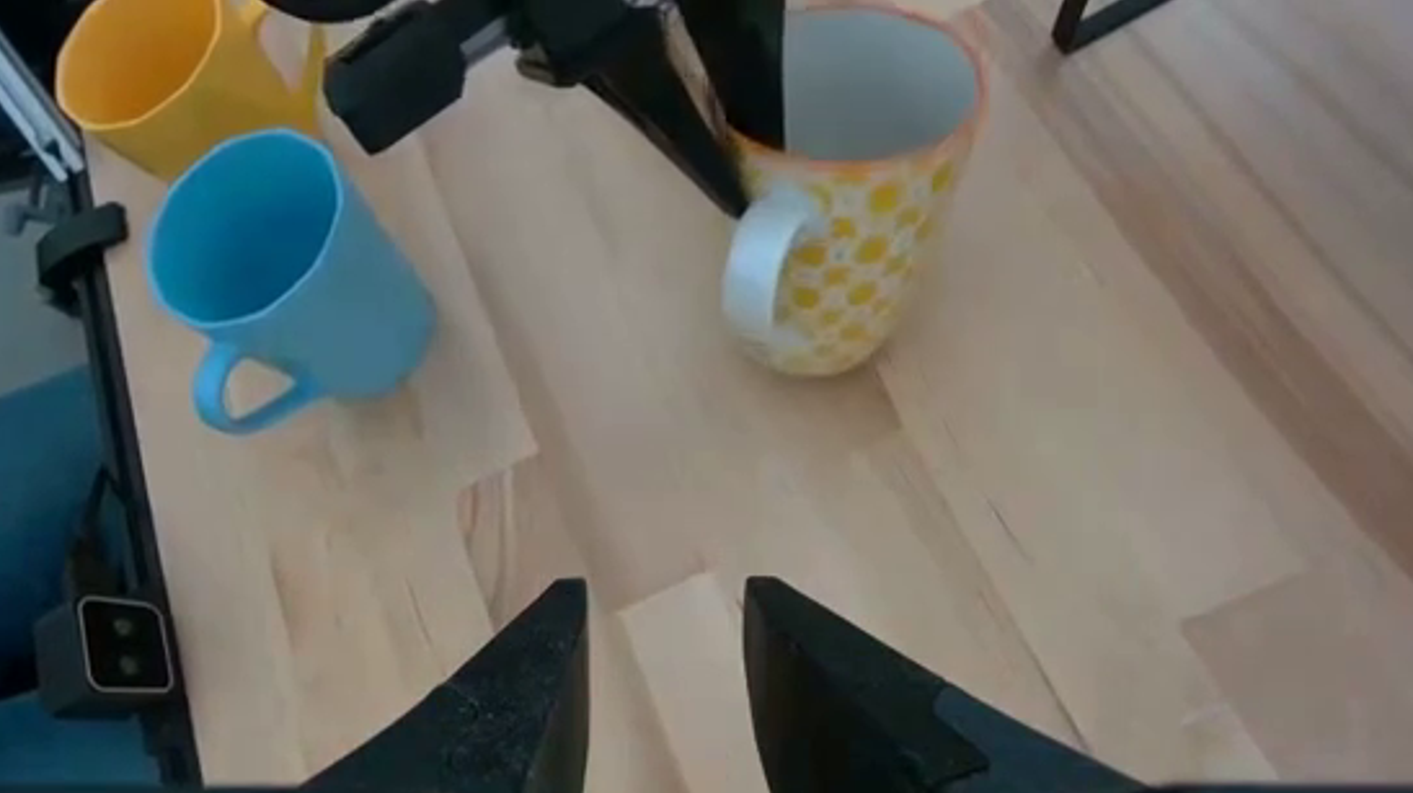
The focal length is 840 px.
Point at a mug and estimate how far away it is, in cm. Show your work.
Position in the image: (339, 288)
Edges: (235, 141), (328, 393)
Apparent size = √((328 - 235)² + (393 - 141)²) = 269 px
True size ≈ 10.8 cm
Depth = focal length · true size / apparent size = 840 · 10.8 / 269 = 33.7 cm
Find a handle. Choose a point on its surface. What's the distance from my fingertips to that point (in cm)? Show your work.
Where the fingertips would meet: pixel (673, 607), depth ≈ 10.9 cm
Handle: pixel (783, 218), depth ≈ 24.4 cm
Ahead = object depth - fingertip depth = 24.4 - 10.9 = 13.5 cm
Right of the fingertips ≈ 4.5 cm
Down from the fingertips ≈ -9.1 cm
Total distance = √(ahead² + right² + down²) = √(13.5² + 4.5² + (-9.1)²) = 16.9 cm
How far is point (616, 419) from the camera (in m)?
0.36
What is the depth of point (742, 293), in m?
0.25
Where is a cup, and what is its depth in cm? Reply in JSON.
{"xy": [197, 81], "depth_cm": 35.5}
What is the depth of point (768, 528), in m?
0.33
